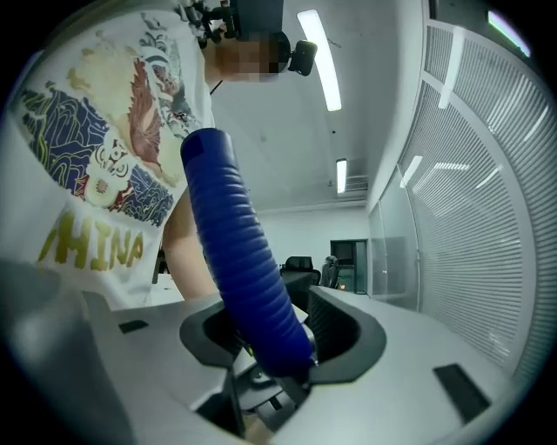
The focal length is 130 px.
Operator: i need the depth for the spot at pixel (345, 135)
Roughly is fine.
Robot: About 8 feet.
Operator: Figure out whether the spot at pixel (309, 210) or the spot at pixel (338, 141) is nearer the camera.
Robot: The spot at pixel (338, 141).
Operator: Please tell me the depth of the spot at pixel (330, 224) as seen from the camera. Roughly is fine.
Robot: About 14 feet.
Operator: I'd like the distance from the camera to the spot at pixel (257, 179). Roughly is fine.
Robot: About 14 feet.
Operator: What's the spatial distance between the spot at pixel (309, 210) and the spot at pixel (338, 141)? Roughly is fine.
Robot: About 8 feet.
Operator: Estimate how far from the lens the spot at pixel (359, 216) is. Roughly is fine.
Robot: About 12 feet.
